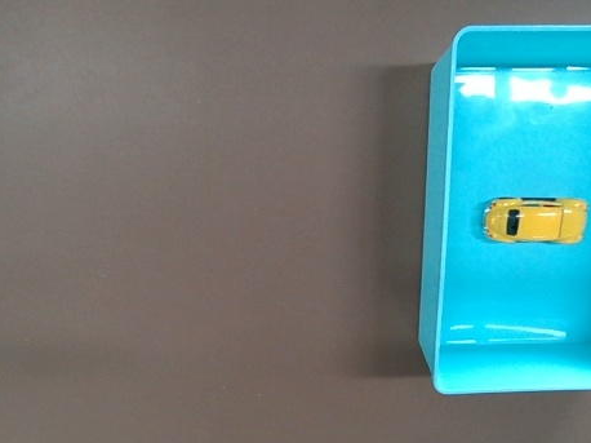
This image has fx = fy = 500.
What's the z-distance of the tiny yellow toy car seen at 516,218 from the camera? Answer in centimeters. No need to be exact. About 50 cm
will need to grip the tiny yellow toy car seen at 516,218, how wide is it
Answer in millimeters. About 43 mm
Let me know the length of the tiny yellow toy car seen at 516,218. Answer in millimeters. About 100 mm
